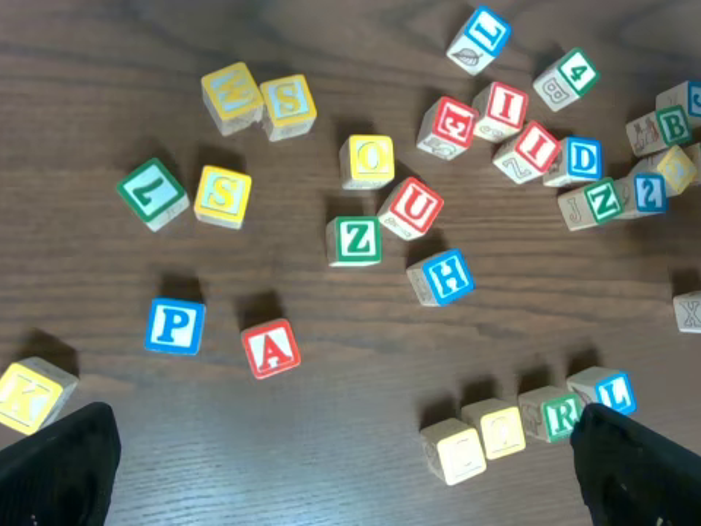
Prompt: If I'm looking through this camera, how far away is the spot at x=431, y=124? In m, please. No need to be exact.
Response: 0.33

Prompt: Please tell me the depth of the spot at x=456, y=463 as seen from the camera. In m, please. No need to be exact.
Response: 0.31

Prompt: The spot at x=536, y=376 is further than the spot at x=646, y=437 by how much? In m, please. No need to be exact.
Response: 0.29

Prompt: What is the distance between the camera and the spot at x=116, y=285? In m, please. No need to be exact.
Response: 0.30

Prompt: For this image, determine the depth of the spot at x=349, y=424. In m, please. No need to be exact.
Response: 0.33

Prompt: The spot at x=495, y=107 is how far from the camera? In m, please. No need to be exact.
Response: 0.34

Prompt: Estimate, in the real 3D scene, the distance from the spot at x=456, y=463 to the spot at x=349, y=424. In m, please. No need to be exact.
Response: 0.07

